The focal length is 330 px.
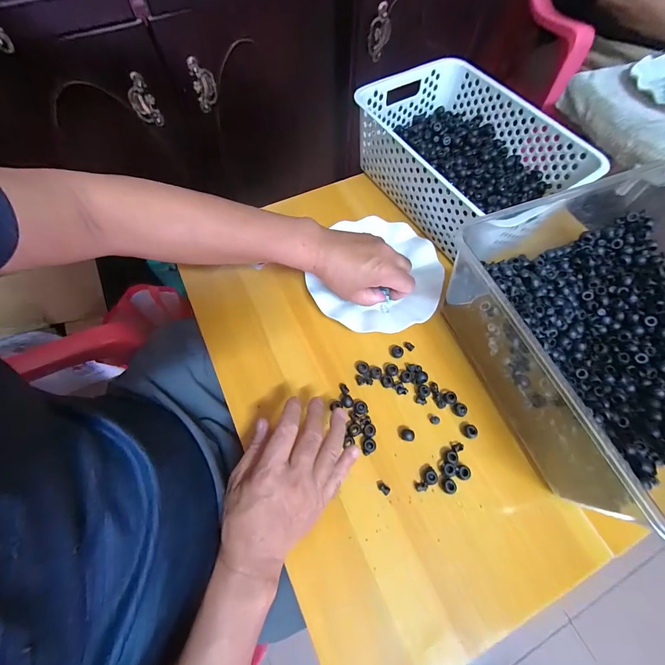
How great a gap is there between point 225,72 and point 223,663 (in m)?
0.870

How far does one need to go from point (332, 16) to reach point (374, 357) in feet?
1.972

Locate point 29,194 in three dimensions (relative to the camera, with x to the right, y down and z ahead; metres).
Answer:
(-0.247, -0.113, 0.268)

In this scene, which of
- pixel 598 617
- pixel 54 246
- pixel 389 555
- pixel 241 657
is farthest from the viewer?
pixel 598 617

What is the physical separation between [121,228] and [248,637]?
0.369 metres

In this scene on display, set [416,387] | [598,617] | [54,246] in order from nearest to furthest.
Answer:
[54,246]
[416,387]
[598,617]

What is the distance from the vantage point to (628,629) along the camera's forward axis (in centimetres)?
109.1

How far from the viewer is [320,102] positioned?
736 millimetres

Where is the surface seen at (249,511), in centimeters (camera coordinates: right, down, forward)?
(-7.2, 15.5, 28.5)

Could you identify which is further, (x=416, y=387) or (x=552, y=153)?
(x=552, y=153)

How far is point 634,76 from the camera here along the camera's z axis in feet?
2.149

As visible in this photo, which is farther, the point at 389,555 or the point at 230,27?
the point at 230,27

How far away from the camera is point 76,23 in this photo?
1.550 ft

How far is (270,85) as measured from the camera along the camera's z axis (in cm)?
68.6

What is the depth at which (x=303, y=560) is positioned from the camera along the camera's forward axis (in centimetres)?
32.8

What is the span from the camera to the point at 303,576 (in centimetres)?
32.2

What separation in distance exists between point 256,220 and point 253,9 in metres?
0.456

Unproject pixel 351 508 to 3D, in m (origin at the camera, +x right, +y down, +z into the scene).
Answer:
(0.020, 0.184, 0.345)

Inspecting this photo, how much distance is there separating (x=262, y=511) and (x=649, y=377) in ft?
1.465

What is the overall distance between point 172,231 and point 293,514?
291 millimetres

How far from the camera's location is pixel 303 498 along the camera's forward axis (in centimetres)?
29.2

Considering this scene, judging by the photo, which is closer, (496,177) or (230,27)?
(496,177)

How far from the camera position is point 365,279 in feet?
1.227
